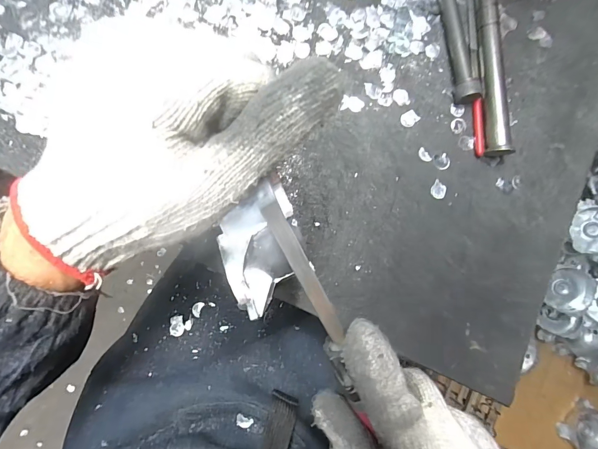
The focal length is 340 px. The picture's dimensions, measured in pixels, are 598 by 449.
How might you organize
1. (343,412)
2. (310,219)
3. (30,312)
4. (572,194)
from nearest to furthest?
(30,312) < (343,412) < (310,219) < (572,194)

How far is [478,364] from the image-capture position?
12.43 inches

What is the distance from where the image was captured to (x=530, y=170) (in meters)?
0.344

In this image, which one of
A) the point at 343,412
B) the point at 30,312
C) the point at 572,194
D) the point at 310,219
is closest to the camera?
the point at 30,312

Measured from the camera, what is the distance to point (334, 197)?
316mm

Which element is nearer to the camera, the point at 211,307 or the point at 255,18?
the point at 255,18

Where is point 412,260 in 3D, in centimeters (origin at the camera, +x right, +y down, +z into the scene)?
(10.5, 3.3, 32.0)

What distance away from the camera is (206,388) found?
303 millimetres

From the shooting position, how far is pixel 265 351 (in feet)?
1.113

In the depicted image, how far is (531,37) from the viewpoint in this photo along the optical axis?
358 millimetres

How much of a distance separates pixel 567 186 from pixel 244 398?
372 millimetres

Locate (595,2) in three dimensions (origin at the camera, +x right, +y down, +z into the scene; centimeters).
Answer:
(32.8, -24.6, 37.1)

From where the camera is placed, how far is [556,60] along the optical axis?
14.03 inches

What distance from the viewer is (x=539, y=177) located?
34.4 centimetres

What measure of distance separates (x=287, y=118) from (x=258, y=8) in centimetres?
25.0

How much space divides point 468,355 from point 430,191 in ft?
0.508

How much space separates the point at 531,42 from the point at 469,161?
15.3 centimetres

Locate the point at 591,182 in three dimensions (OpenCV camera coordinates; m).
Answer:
(0.836, -0.121, 0.975)

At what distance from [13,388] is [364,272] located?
0.830 ft

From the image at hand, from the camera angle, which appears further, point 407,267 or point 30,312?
point 407,267

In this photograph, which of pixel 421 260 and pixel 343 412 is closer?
pixel 343 412

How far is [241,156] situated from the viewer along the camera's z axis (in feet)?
0.451

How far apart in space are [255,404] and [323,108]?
26.6 cm
